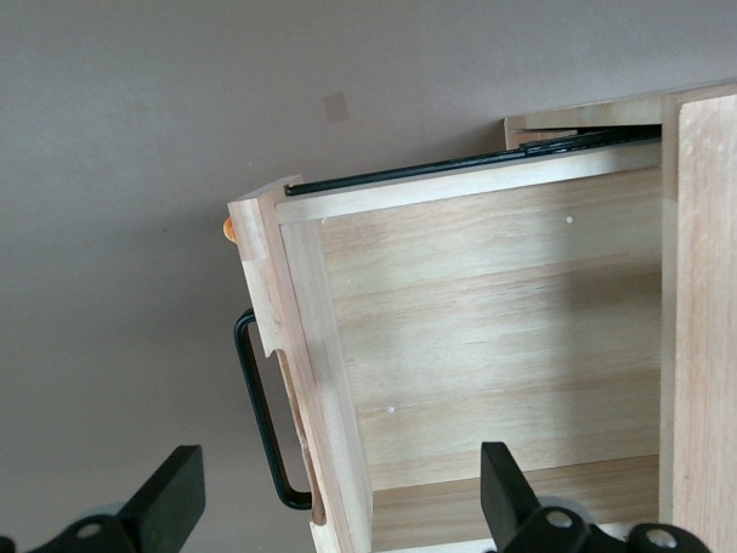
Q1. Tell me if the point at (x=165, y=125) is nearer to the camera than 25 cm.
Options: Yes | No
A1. No

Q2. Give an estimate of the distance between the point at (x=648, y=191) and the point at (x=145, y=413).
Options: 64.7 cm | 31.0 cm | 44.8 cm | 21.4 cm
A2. 64.7 cm

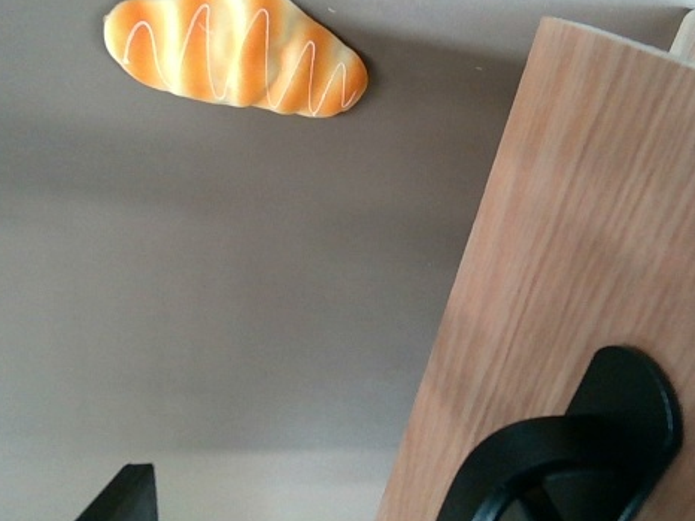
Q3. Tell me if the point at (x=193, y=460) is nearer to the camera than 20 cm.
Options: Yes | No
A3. No

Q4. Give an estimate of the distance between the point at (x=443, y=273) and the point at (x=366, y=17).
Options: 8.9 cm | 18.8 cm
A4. 18.8 cm

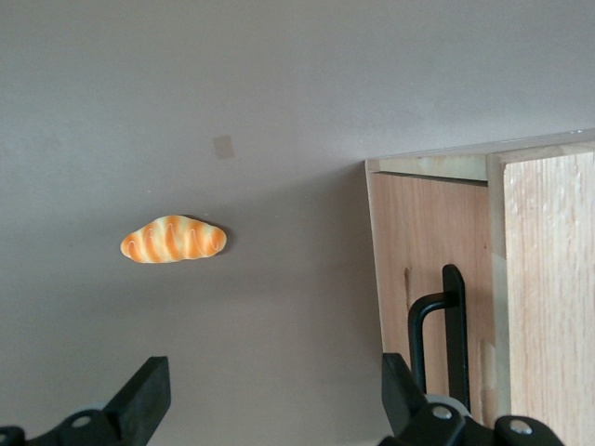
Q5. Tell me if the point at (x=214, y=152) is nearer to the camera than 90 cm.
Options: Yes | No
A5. Yes

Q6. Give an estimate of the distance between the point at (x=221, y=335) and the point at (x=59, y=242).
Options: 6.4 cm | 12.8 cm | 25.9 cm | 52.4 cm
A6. 25.9 cm

